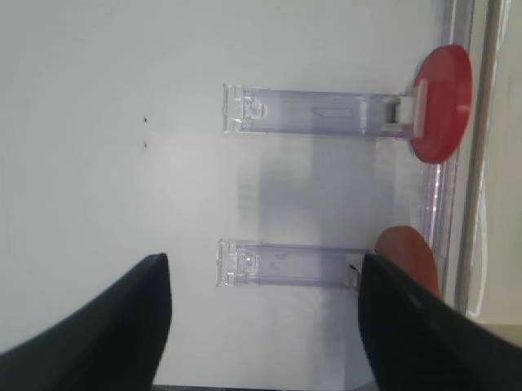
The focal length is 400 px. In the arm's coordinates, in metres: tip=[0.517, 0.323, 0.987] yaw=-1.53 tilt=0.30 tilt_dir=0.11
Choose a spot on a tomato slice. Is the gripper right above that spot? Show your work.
Tomato slice: at (440, 103)
Going straight down, the gripper lands at: (266, 193)
Error right in the picture ≈ 0.113 m
Error up in the picture ≈ 0.065 m
Picture right, in the arm's axes = (cos(yaw), sin(yaw)) = (cos(-1.53), sin(-1.53)) = (0.041, -0.999)
Picture up, in the arm's axes = (-sin(yaw), cos(yaw)) = (0.999, 0.041)
Move = error right · picture right + error up · picture up = 0.113 · (0.041, -0.999) + 0.065 · (0.999, 0.041) = (0.070, -0.110) m
New position = tip + move = (0.517, 0.323) + (0.070, -0.110) = (0.587, 0.213) m
Length of the move = √(0.070² + (-0.110)²) = 0.130 m
Lined up (within 0.02 m)? 0.130 ≥ 0.02, so no
